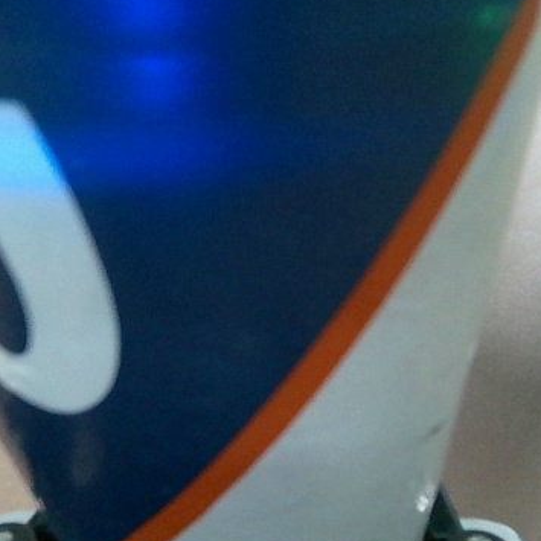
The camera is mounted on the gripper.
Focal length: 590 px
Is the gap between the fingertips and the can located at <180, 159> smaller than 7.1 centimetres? no
